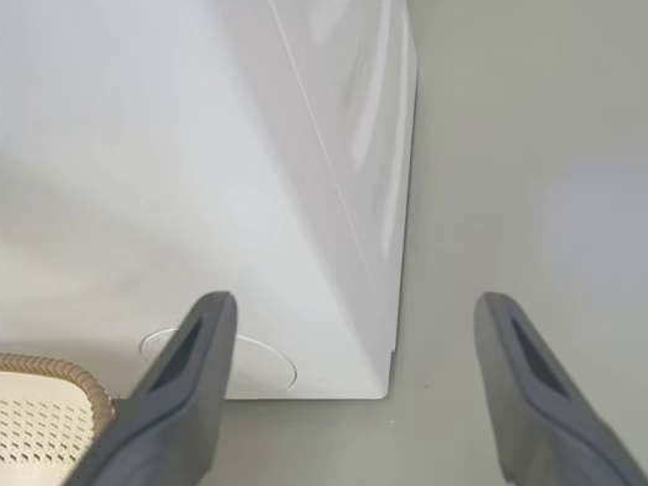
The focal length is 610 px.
* **the washing machine at (103,79) observed depth:** 22.5 cm
* **depth to the spot at (421,58):** 68.6 cm
* **camera range to the spot at (142,161):** 26.0 cm
* **the spot at (590,295) z distance from camera:** 45.6 cm
* **the spot at (46,112) distance from viewpoint:** 24.3 cm
* **farther object (the spot at (30,117) | the spot at (289,473)):** the spot at (289,473)
